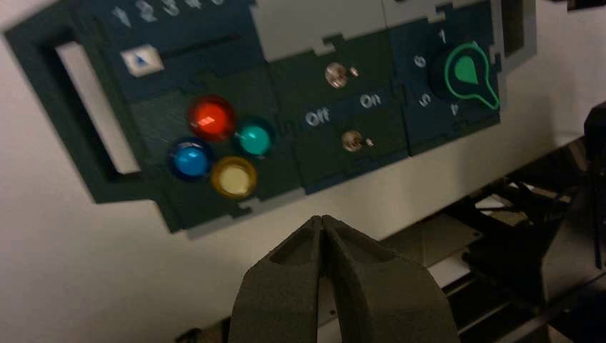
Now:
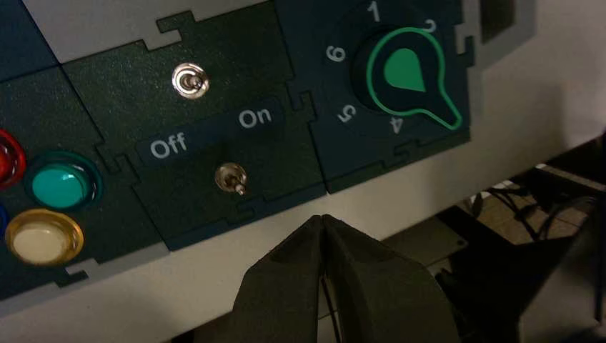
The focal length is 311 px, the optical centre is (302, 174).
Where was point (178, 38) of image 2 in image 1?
[333, 49]
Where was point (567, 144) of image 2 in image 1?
[556, 144]
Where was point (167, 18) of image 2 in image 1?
[329, 38]
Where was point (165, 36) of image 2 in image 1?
[326, 48]
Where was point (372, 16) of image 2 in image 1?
[441, 39]
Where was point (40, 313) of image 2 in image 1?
[165, 269]
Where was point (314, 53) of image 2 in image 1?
[408, 61]
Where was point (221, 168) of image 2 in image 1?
[347, 134]
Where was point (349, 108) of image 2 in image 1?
[426, 96]
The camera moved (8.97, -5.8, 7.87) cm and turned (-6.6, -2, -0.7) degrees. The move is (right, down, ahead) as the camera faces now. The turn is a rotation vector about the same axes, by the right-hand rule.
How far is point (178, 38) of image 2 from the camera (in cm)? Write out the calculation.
In image 1: (333, 49)
Lens distortion: small
Corrected for the turn = (333, 49) rotated by (6.6, 2, 0.7) degrees = (348, 5)
Parallax in x = 348 − 178 = 170 px
Pixels from centre = 348 − 302 = 46 px
Depth = (focal length × move right − pixels from centre × move ahead) / parallax = (311 × 8.97 − 46 × 7.87) / 170 = (2789.67 − 362.02) / 170 = 2427.65 / 170 = 14.3 cm
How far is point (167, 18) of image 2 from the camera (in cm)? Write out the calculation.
In image 1: (329, 38)
Lens distortion: small
Corrected for the turn = (329, 38) rotated by (6.6, 2, 0.7) degrees = (344, -7)
Parallax in x = 344 − 167 = 177 px
Pixels from centre = 344 − 302 = 42 px
Depth = (focal length × move right − pixels from centre × move ahead) / parallax = (311 × 8.97 − 42 × 7.87) / 177 = (2789.67 − 330.54) / 177 = 2459.13 / 177 = 13.9 cm
